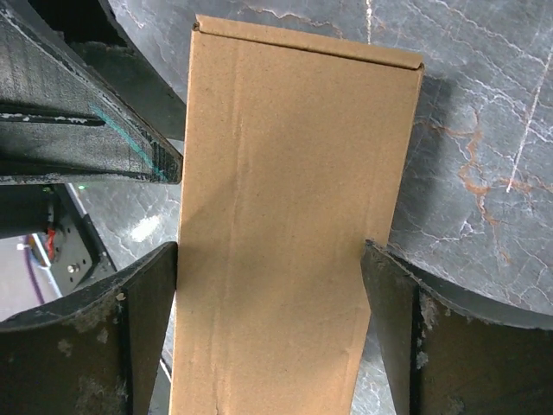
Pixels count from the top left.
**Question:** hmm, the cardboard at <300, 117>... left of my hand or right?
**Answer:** Right.

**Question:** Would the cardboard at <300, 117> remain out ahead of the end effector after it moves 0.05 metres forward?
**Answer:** No.

